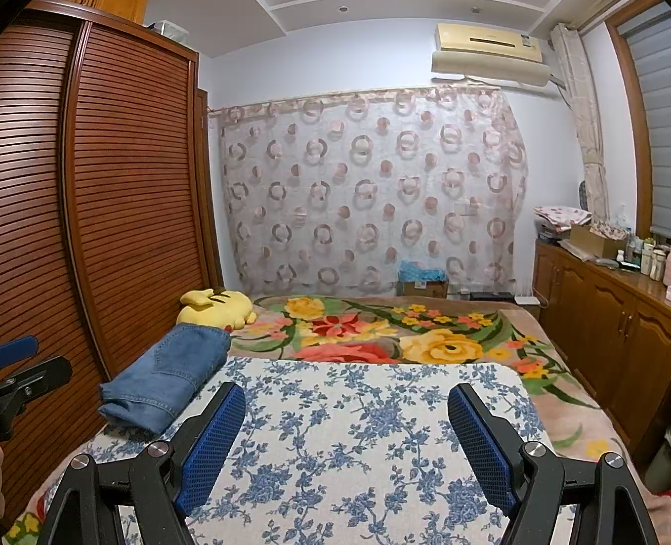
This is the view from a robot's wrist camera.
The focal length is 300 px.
> distance camera pixel 387,72
Give it in m.
1.81
> Range to pixel 345,315 (m)?
1.40
> Depth to pixel 227,438, please. Give it in m.
0.10
> quick q: pixel 476,512 under 0.093m from the cam?
No
> Which is farther from the spot the photo was taken from, pixel 511,195 or pixel 244,306?
pixel 511,195
> How far does pixel 339,313 lie from the point of view of this shot (m)?
1.42
